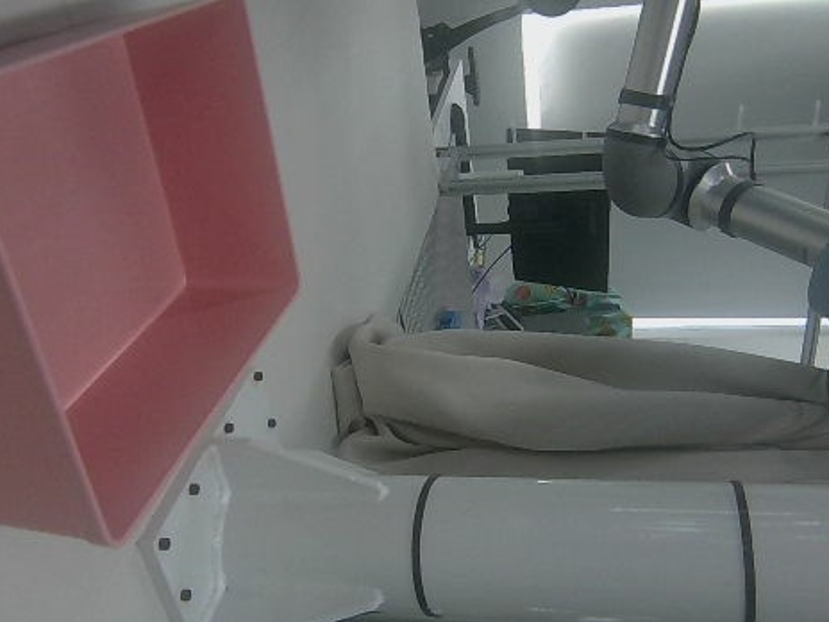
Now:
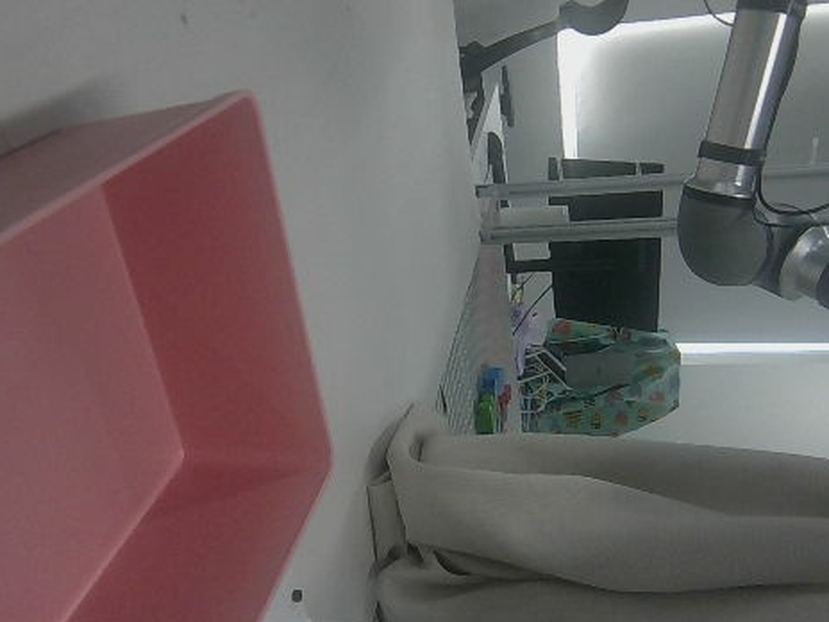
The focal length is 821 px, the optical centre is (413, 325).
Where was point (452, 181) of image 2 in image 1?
[411, 126]
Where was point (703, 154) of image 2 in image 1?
[623, 100]
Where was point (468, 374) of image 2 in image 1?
[427, 311]
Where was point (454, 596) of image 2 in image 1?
[404, 459]
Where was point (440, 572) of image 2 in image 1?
[392, 439]
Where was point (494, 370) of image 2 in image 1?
[451, 313]
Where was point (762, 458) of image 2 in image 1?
[660, 347]
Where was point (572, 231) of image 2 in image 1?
[526, 183]
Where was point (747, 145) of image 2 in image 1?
[659, 92]
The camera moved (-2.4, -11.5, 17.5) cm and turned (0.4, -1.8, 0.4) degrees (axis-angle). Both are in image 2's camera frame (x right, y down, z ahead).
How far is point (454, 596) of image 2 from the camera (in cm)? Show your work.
In image 1: (404, 459)
Lens distortion: small
With the camera's turn undone = (404, 459) rotated by (-0.4, 1.8, -0.4) degrees = (431, 465)
Shift in y = 465 − 596 = -131 px
Pixels from centre = 465 − 325 = 140 px
Depth = (focal length × move down − pixels from centre × move ahead) ÷ shift = (821 × (-11.5) − 140 × 17.5) ÷ (-131) = (-9441.5 − 2450) ÷ (-131) = -11891.5 ÷ (-131) = 90.8 cm
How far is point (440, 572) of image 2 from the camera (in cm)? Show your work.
In image 1: (392, 439)
Lens distortion: small
With the camera's turn undone = (392, 439) rotated by (-0.4, 1.8, -0.4) degrees = (419, 445)
Shift in y = 445 − 572 = -127 px
Pixels from centre = 445 − 325 = 120 px
Depth = (focal length × move down − pixels from centre × move ahead) ÷ shift = (821 × (-11.5) − 120 × 17.5) ÷ (-127) = (-9441.5 − 2100) ÷ (-127) = -11541.5 ÷ (-127) = 90.9 cm
